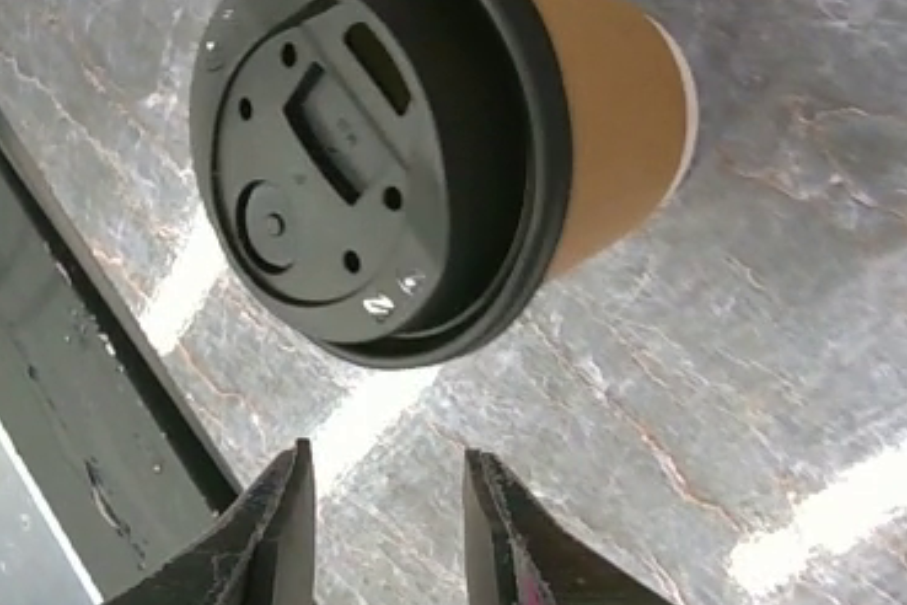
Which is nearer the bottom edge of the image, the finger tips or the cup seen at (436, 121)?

the finger tips

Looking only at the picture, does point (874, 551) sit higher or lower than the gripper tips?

lower

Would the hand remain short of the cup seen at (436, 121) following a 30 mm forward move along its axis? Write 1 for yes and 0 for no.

1

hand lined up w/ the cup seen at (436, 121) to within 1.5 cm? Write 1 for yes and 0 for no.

0

